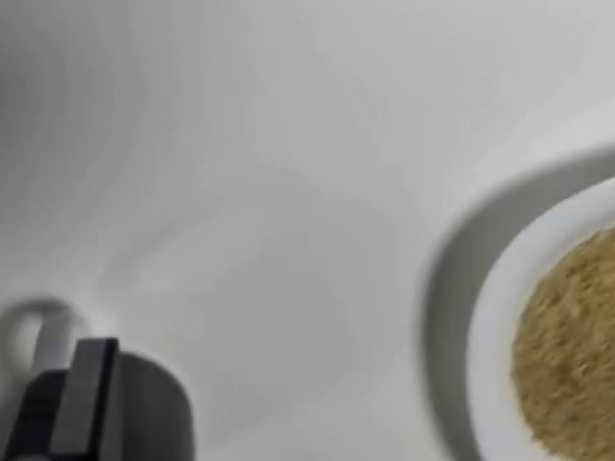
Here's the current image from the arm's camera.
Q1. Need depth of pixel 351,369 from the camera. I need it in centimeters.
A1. Roughly 48.9 cm.

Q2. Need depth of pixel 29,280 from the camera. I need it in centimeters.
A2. Roughly 44.8 cm from the viewpoint.

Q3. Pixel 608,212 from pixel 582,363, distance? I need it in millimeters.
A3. Around 77 mm.

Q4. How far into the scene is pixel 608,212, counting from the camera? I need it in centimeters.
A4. The camera is 44.9 cm from pixel 608,212.

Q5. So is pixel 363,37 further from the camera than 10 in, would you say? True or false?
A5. True

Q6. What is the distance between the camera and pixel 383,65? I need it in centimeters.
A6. Somewhere near 42.5 cm.

